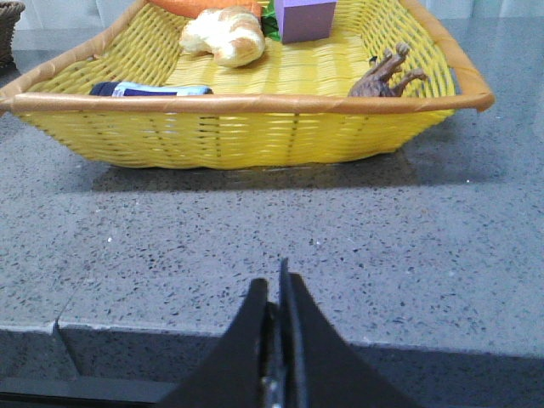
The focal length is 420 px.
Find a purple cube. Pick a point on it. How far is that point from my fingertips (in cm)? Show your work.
Where the fingertips would meet: at (280, 309), depth ≈ 11.7 cm
Purple cube: at (304, 20), depth ≈ 48.1 cm
Ahead = object depth - fingertip depth = 48.1 - 11.7 = 36.4 cm
Right of the fingertips ≈ 3.8 cm
Down from the fingertips ≈ -23.0 cm
Straight-line distance = √(ahead² + right² + down²) = √(36.4² + 3.8² + (-23.0)²) = 43.2 cm
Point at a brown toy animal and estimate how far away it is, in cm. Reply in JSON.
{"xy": [372, 84], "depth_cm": 28.5}
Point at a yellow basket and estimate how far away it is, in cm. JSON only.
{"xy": [278, 110], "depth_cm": 23.4}
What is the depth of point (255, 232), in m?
0.236
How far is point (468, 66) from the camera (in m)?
0.262
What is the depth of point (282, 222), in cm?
24.3
